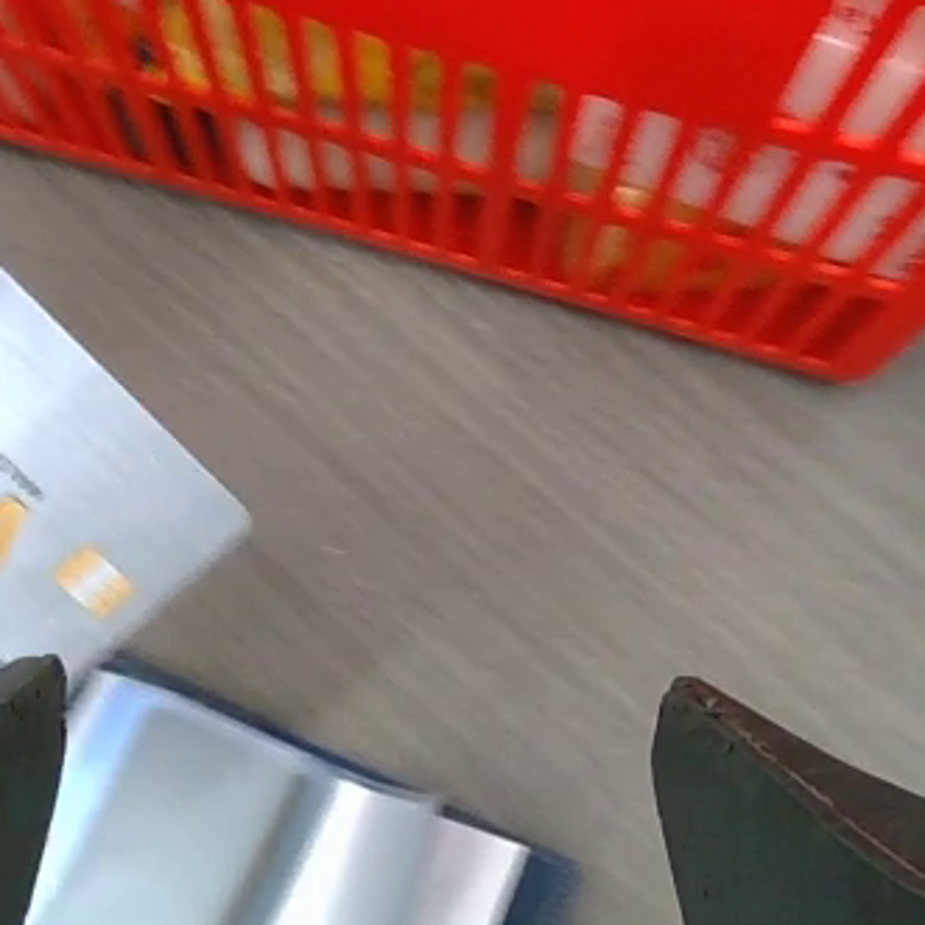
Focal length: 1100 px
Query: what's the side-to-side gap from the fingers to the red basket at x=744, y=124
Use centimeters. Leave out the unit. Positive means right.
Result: +9
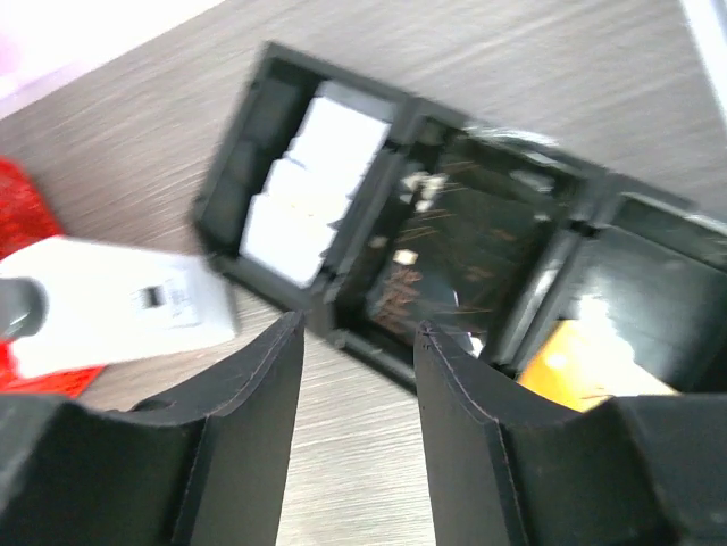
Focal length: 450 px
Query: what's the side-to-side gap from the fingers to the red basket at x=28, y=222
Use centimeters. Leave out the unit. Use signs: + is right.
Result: -33
